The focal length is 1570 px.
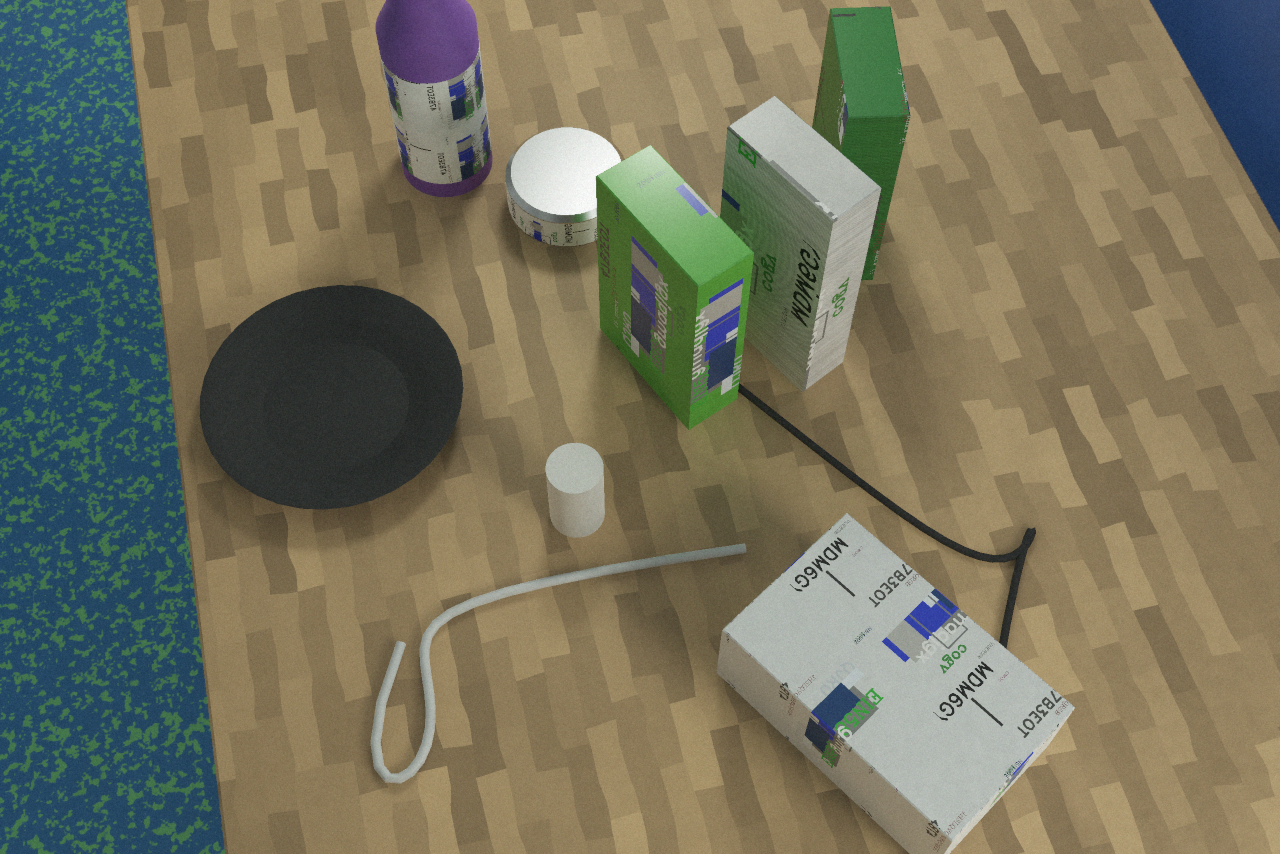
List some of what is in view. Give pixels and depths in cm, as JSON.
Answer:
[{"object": "plate", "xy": [331, 397], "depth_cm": 102.6}]

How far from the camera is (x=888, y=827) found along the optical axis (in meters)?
0.881

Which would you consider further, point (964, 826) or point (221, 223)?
point (221, 223)

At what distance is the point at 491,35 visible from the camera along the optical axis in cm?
119.1

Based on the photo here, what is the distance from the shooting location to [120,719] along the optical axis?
1.589 meters

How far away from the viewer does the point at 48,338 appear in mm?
1818

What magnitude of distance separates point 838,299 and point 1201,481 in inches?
10.49

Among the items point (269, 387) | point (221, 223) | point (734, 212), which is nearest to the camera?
point (734, 212)

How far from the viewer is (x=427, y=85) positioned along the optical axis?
39.90 inches

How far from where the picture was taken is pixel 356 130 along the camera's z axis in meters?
1.144

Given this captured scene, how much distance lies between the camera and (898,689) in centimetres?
86.1

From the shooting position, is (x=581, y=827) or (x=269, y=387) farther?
(x=269, y=387)

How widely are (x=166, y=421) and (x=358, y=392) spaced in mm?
814

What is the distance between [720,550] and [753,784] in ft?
0.482

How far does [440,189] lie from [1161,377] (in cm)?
51.0

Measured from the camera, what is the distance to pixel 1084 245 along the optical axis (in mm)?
1096

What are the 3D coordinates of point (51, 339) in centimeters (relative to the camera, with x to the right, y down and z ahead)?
(-68.2, -10.1, 181.7)

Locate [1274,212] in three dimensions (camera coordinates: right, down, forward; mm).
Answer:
(473, -160, 1169)
